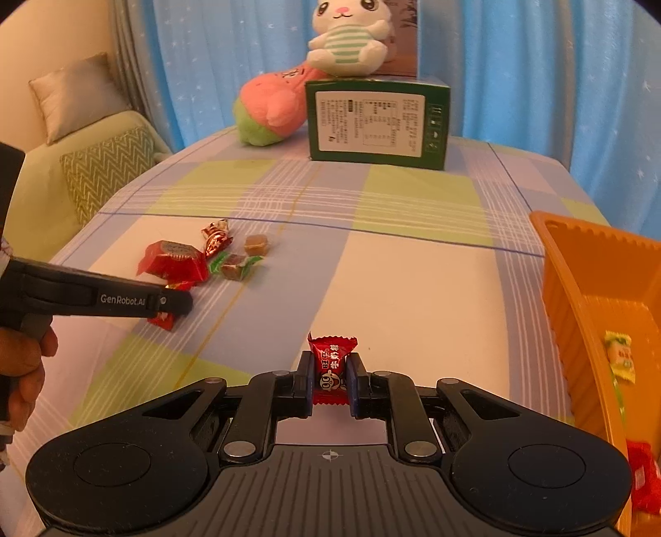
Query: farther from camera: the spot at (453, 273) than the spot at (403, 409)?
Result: Yes.
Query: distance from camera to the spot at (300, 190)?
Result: 38.0 centimetres.
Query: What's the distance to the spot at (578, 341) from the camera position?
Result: 14.0 centimetres.
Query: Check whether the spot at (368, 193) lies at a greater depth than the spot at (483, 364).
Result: Yes.
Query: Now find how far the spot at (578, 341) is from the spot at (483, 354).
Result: 7.2 centimetres.
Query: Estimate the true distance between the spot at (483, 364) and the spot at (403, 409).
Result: 14.9 centimetres.
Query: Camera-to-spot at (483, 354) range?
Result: 19.7 centimetres.
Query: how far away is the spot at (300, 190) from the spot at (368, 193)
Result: 8.6 centimetres.
